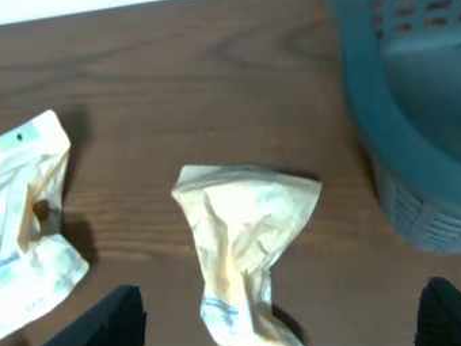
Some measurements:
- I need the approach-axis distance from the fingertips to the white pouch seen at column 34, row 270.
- Around 9.8 inches.
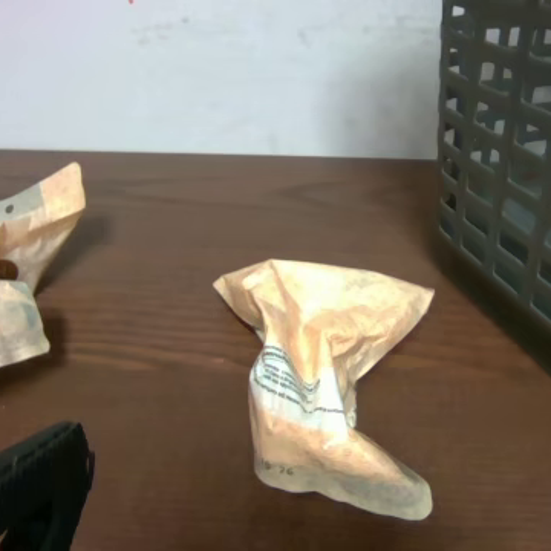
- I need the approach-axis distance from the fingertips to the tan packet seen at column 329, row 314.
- Around 7.3 inches.
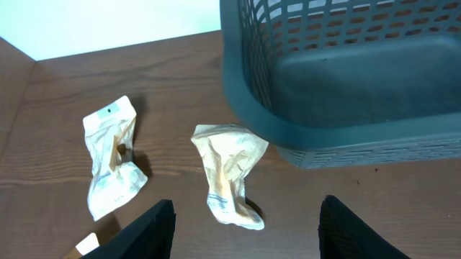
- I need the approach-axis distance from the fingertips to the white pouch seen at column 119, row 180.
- Around 10.2 inches.
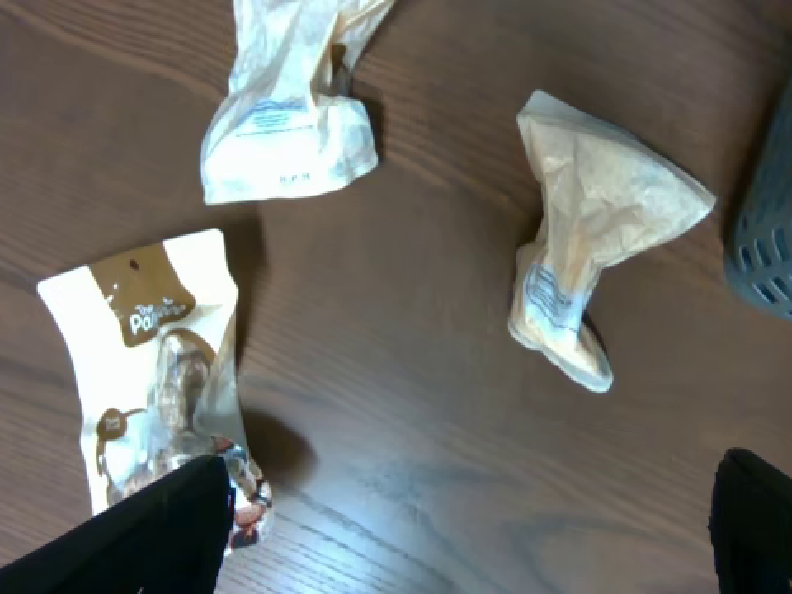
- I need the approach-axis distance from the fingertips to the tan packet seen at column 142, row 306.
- Around 10.5 inches.
